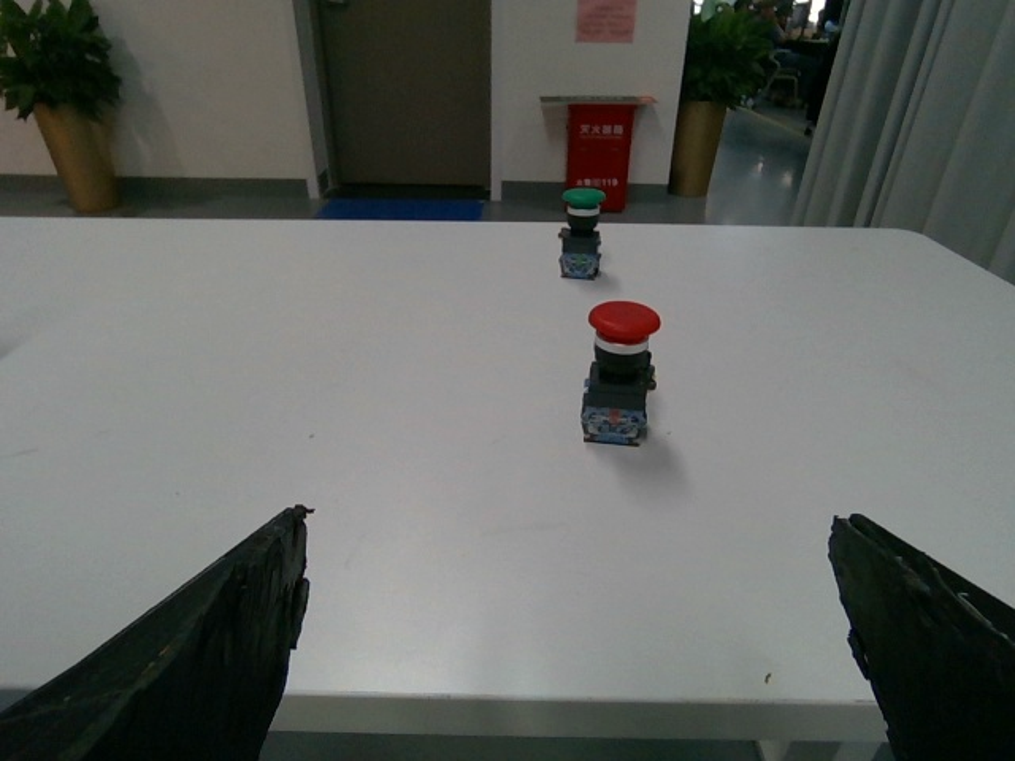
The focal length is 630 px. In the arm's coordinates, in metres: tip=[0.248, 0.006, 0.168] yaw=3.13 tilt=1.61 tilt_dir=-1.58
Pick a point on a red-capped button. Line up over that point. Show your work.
Red-capped button: pixel (619, 376)
Where the gripper would land: below the image
Gap right in the image ~ 0.047 m
Gap up in the image ~ 0.226 m
Image right, in the arm's axes = (cos(yaw), sin(yaw)) = (cos(3.13), sin(3.13)) = (-1.000, 0.012)
Image up, in the arm's axes = (-sin(yaw), cos(yaw)) = (-0.012, -1.000)
Move = gap right * image right + gap up * image up = 0.047 * (-1.000, 0.012) + 0.226 * (-0.012, -1.000) = (-0.050, -0.225) m
Goal = tip + move = (0.248, 0.006) + (-0.050, -0.225) = (0.198, -0.219) m
Distance to move = sqrt((-0.050)**2 + (-0.225)**2) = 0.230 m
Lined up to begin with (within 0.02 m)? 0.230 >= 0.02, so no
